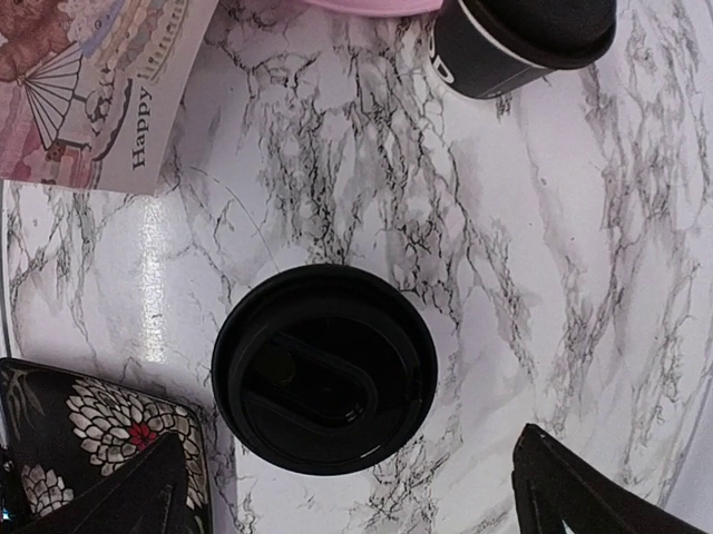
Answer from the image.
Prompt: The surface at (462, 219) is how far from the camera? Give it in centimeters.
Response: Somewhere near 25.0 cm.

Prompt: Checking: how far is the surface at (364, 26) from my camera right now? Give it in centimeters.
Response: I'd say 23.2 cm.

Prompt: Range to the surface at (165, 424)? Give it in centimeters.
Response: The depth is 23.9 cm.

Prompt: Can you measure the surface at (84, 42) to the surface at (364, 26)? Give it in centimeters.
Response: About 18.4 cm apart.

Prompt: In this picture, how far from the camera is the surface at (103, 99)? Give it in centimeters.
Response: Estimated at 13.7 cm.

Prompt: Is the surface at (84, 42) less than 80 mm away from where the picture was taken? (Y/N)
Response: N

